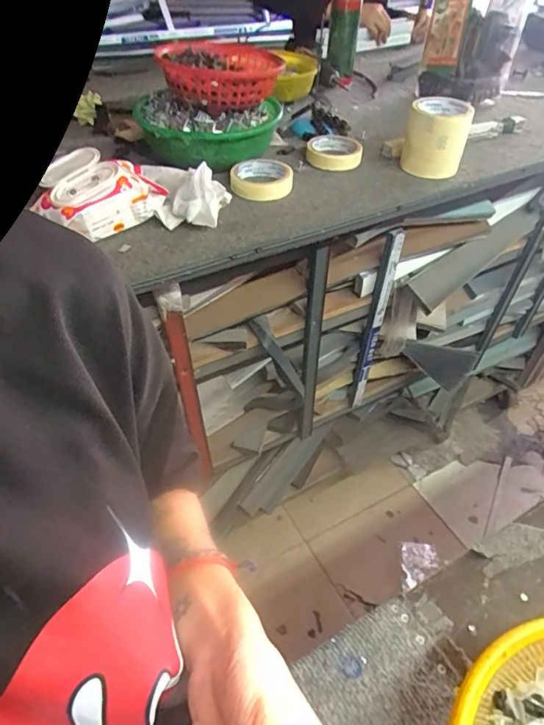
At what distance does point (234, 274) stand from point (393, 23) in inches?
39.48

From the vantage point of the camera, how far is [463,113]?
0.710 metres

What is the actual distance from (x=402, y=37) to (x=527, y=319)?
2.718 feet

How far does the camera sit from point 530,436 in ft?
5.629

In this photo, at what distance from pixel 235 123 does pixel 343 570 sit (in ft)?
3.906

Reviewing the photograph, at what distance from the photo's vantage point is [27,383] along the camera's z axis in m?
0.214

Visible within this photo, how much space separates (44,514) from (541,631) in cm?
33.5

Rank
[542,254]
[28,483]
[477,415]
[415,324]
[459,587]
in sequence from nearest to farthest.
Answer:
[28,483]
[459,587]
[415,324]
[542,254]
[477,415]

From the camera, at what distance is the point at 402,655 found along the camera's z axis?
38.9 cm

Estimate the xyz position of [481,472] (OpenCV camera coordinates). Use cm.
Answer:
(69.0, 36.3, 159.9)

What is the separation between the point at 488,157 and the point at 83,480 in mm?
896

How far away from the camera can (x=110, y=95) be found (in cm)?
106.1

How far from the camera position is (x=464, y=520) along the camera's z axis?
1.477 m

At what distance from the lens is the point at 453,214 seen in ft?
2.983

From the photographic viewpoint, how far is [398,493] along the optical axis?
1.545m

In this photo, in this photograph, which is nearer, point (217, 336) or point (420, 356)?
point (217, 336)

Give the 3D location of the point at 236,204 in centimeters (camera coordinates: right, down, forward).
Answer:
(-5.1, -22.4, 68.9)

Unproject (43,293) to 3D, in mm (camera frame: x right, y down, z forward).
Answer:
(-103, -31, 218)

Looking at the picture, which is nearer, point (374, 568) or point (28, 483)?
point (28, 483)

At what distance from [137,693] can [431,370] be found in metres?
1.049

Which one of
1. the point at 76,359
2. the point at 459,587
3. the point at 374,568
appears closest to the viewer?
the point at 76,359

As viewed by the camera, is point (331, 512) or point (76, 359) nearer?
point (76, 359)

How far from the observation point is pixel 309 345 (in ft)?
2.977
